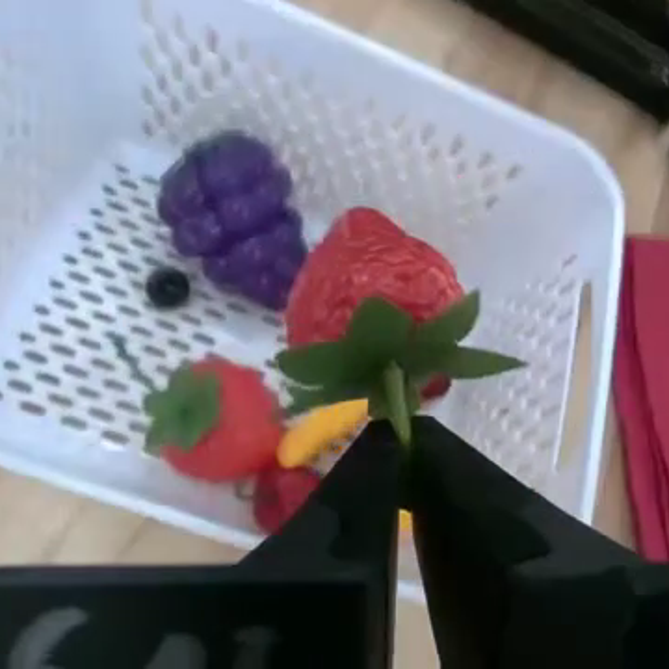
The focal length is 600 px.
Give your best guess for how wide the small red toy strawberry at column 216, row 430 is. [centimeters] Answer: 4.0 centimeters.
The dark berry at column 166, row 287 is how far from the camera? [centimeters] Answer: 22.2 centimeters.
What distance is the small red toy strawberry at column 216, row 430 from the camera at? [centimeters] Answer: 18.2 centimeters.
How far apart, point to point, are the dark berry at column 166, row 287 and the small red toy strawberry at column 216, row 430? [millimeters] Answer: 67 millimeters.
